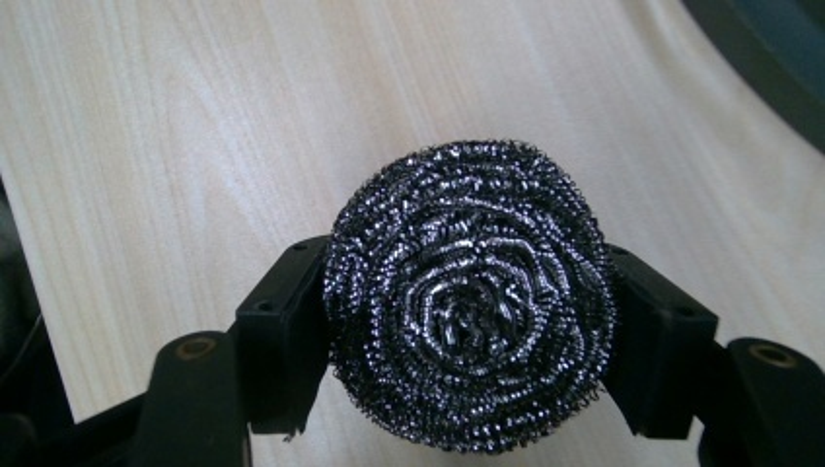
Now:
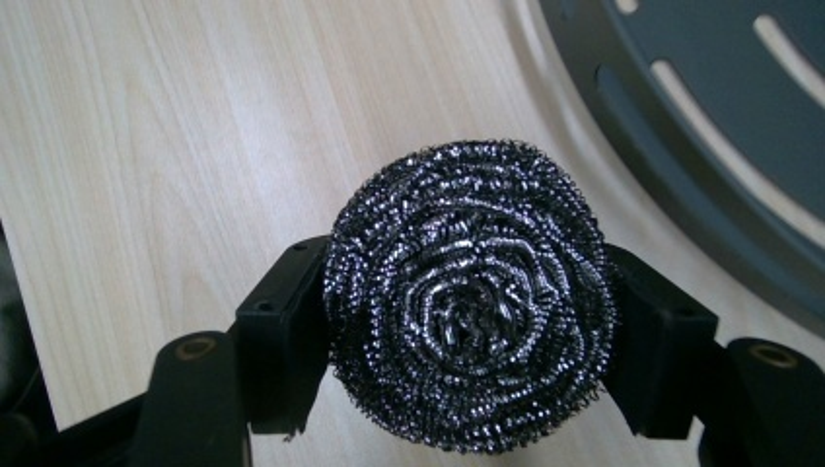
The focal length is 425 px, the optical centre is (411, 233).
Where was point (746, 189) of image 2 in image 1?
out of view
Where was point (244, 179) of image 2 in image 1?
[276, 85]
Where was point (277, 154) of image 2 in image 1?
[314, 56]
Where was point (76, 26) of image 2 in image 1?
out of view
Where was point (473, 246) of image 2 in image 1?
moved
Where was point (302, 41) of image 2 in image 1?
out of view
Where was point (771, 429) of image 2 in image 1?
on the gripper
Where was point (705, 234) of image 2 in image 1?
[818, 130]
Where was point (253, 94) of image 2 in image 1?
out of view
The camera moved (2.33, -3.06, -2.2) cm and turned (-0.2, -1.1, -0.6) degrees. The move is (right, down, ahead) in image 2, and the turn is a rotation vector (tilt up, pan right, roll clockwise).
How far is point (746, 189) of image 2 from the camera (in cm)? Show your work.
Match in image 1: out of view, so can't triangulate
Estimated depth: about 15.1 cm
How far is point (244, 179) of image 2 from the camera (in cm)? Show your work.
Match in image 1: (276, 85)
Lens distortion: small
Corrected for the turn = (276, 85) rotated by (0.2, 1.1, 0.6) degrees = (286, 83)
Disparity in y = 83 - 179 = -96 px
Pixels from centre = 83 - 233 = -150 px
Depth = (focal length * move down - pixels from centre * move ahead) / disparity = (425 * (-3.06) - (-150) * (-2.2)) / (-96) = (-1300.5 - 330) / (-96) = -1630.5 / (-96) = 17.0 cm
